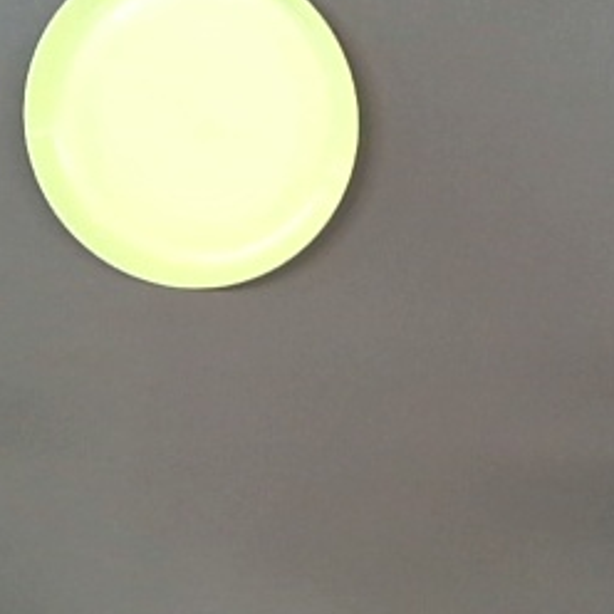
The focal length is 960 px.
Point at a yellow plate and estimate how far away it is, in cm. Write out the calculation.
Pixel: (189, 112)
Opposite edges: (25, 118), (357, 118)
Span in pixels = 357 - 25 = 332 px
Real span: about 18.4 cm
Distance from the camera = focal length * real span / span in pixels = 960 * 18.4 / 332 = 53.2 cm
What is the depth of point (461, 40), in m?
0.527
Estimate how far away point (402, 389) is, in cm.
57.0
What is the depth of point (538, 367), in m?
0.565
